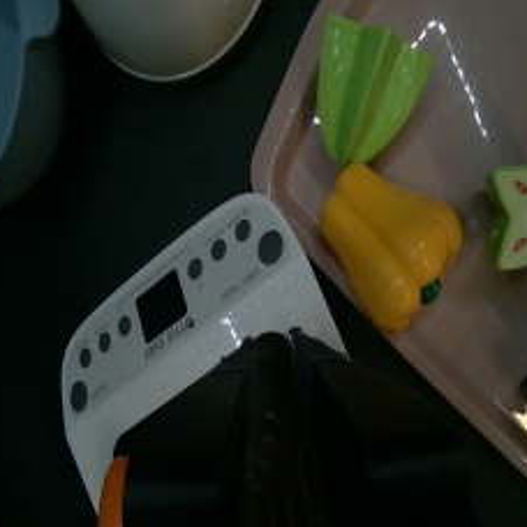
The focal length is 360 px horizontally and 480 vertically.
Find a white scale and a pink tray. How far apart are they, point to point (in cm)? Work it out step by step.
White scale: pixel (186, 310), depth ~ 18.0 cm
Pink tray: pixel (461, 347), depth ~ 18.5 cm
Difference across the image ~ 14.0 cm
Depth difference = 18.5 - 18.0 = 0.5 cm
Distance = sqrt(difference across the image**2 + depth difference**2) = sqrt(14.0**2 + 0.5**2) = 14.0 cm
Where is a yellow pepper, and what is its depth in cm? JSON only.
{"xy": [396, 241], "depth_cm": 15.0}
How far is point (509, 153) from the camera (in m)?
0.17
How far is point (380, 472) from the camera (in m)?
0.07
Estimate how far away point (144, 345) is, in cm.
18.6
